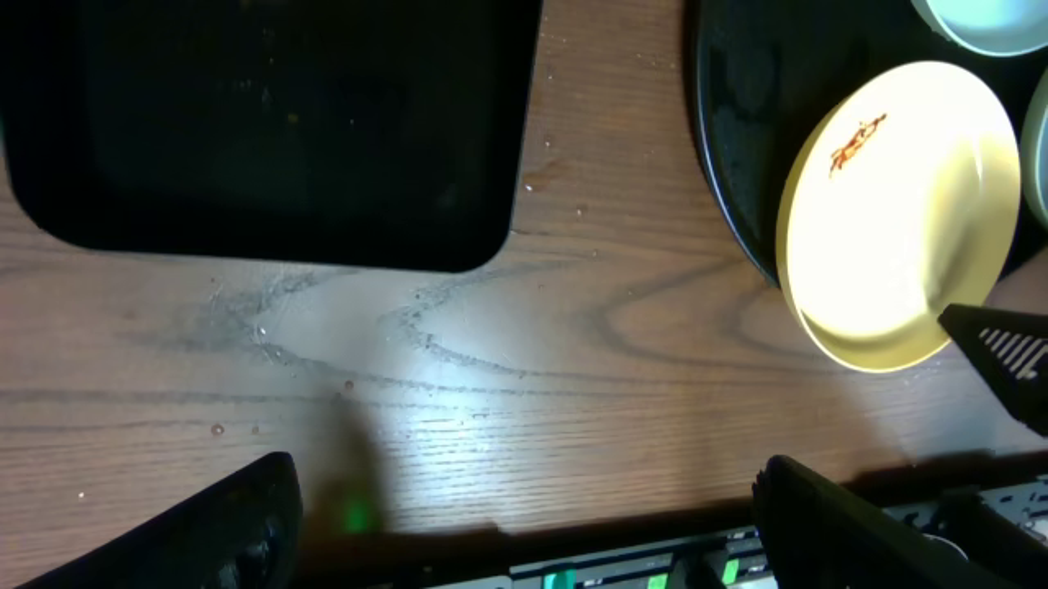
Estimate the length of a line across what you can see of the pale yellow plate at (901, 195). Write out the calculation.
Actual size ~ 18.1 cm
Opposite edges: (829, 353), (969, 74)
Size in pixels = sqrt((969 - 829)**2 + (353 - 74)**2) = 312 px
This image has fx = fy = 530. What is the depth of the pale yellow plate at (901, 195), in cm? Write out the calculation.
Distance from the camera = focal length * actual size / size in pixels = 530 * 18.1 / 312 = 30.7 cm
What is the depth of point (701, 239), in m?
0.323
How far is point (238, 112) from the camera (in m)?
0.233
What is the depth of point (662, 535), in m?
0.393
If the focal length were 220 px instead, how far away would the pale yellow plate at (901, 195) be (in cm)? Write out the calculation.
Distance from the camera = focal length * actual size / size in pixels = 220 * 18.1 / 312 = 12.8 cm
